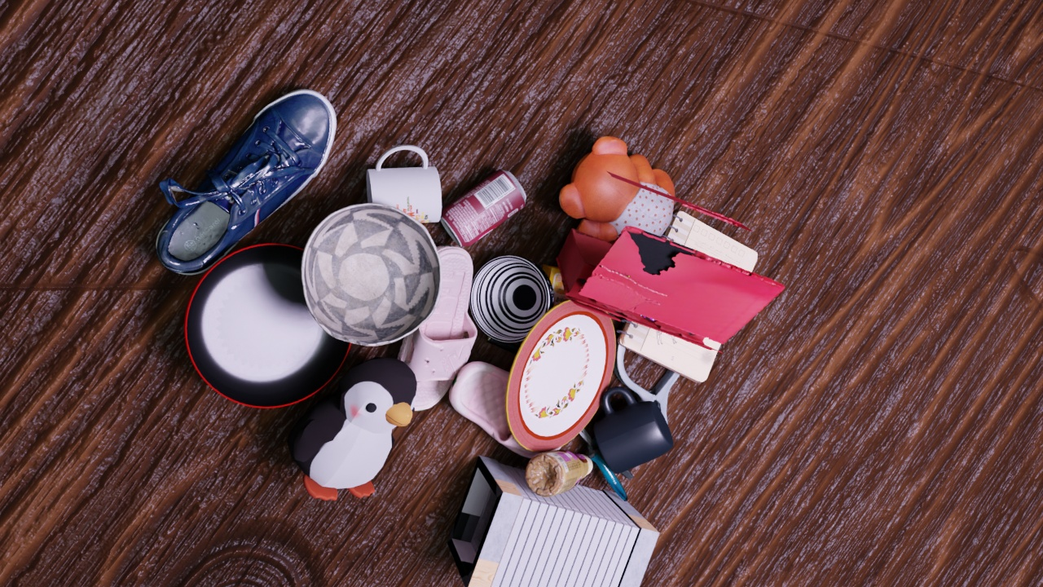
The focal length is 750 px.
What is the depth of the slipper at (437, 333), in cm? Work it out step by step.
Edges: (471, 256), (413, 410)
Actual size parallel to the image plane ≈ 22.5 cm
Size in pixels = sqrt((471 - 413)^2 + (410 - 256)^2) = 165 px
Distance = focal length * actual size / size in pixels = 750 * 22.5 / 165 = 102.3 cm
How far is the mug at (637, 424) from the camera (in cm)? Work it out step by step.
Edges: (609, 388), (644, 463)
Actual size parallel to the image plane ≈ 12.4 cm
Size in pixels = sqrt((644 - 609)^2 + (463 - 388)^2) = 83 px
Distance = focal length * actual size / size in pixels = 750 * 12.4 / 83 = 112.0 cm
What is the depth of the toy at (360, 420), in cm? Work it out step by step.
Edges: (390, 357), (315, 498)
Actual size parallel to the image plane ≈ 21.0 cm
Size in pixels = sqrt((390 - 315)^2 + (498 - 357)^2) = 160 px
Distance = focal length * actual size / size in pixels = 750 * 21.0 / 160 = 98.4 cm
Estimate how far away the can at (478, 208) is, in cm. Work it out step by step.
Edges: (449, 234), (520, 182)
Actual size parallel to the image plane ≈ 12.2 cm
Size in pixels = sqrt((520 - 449)^2 + (234 - 182)^2) = 88 px
Distance = focal length * actual size / size in pixels = 750 * 12.2 / 88 = 104.0 cm
